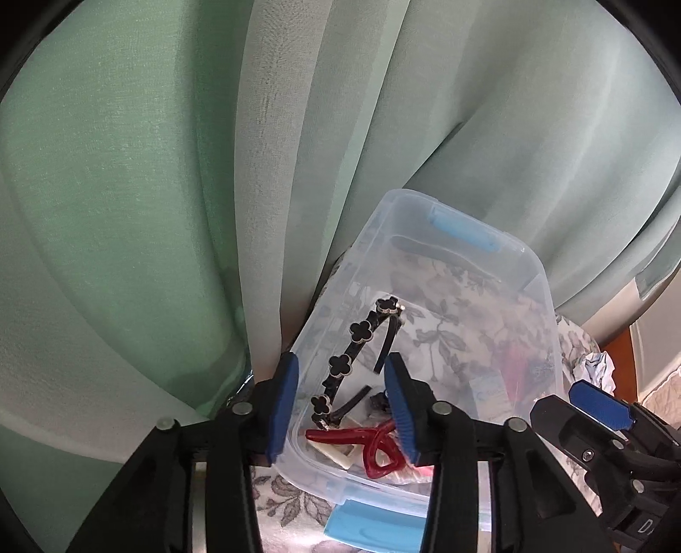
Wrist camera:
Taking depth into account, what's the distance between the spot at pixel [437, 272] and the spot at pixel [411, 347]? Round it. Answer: ~11 cm
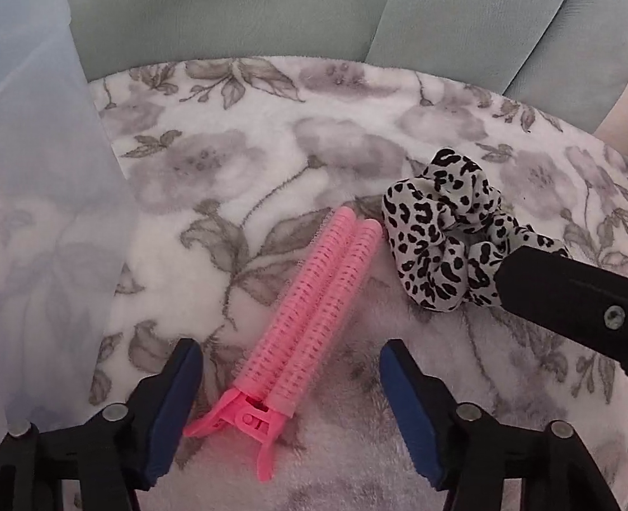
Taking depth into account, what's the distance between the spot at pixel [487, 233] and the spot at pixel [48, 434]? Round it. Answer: ~17 cm
